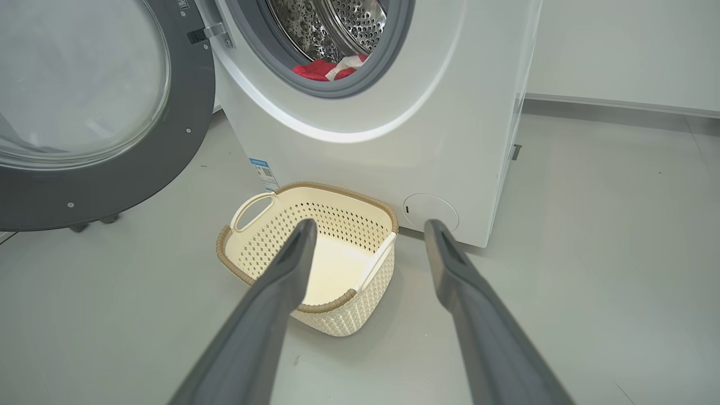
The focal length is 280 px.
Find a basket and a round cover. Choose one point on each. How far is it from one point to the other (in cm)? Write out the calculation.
Basket: pixel (335, 193), depth ~ 54.7 cm
Round cover: pixel (430, 210), depth ~ 52.3 cm
Difference across the image ~ 18.6 cm
Depth difference = 54.7 - 52.3 = 2.4 cm
Distance = sqrt(difference across the image**2 + depth difference**2) = sqrt(18.6**2 + 2.4**2) = 18.8 cm
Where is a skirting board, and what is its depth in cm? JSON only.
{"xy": [619, 104], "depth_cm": 74.3}
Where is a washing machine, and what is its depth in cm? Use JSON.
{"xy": [394, 141], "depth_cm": 45.4}
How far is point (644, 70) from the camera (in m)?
0.657
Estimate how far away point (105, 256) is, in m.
0.733
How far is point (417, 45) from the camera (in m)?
0.361
